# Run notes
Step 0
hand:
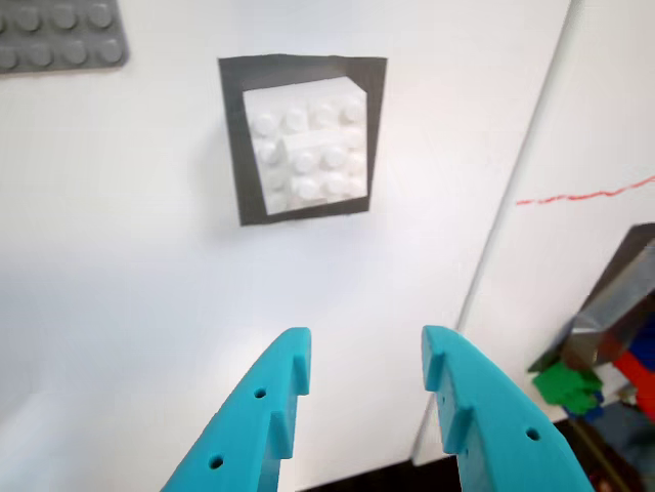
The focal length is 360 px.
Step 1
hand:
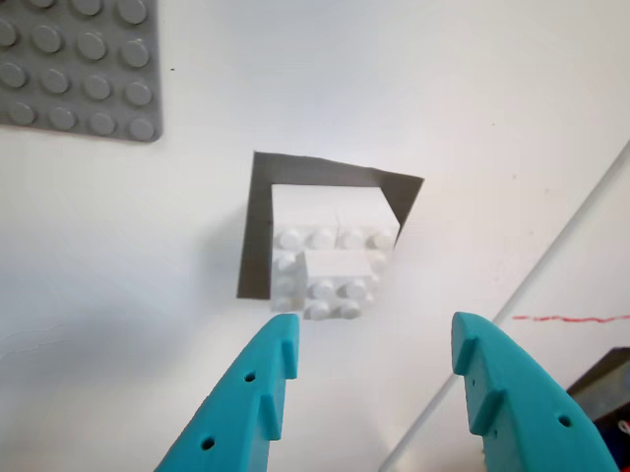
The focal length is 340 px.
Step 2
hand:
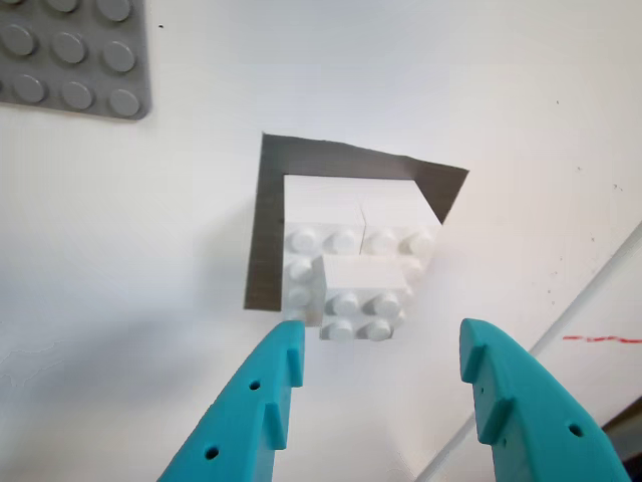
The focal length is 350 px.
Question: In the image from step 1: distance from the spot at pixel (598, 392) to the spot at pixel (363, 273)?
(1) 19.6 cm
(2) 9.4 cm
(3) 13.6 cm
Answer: 1

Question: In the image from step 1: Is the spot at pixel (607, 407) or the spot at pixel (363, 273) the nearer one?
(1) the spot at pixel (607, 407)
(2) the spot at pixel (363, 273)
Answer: 2

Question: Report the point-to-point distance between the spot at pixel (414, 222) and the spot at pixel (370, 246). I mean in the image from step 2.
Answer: 1.0 cm

